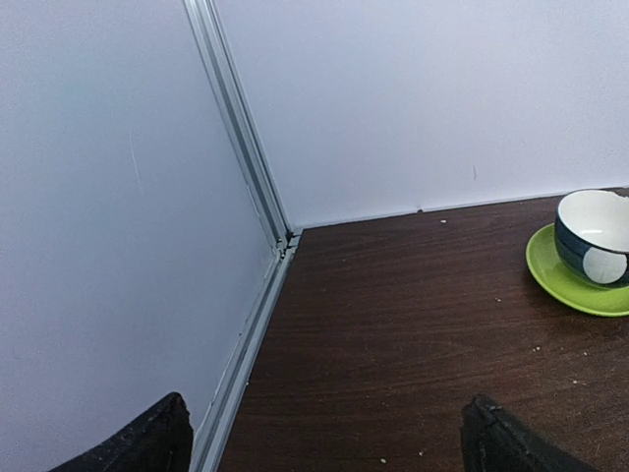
How far forward of the tool tip is the plate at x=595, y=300, along the tool axis?
[1] 8.9 centimeters
[2] 12.9 centimeters
[3] 27.2 centimeters
[4] 18.8 centimeters
-> [2]
right shift needed to reach the plate?
[1] Yes
[2] No
-> [1]
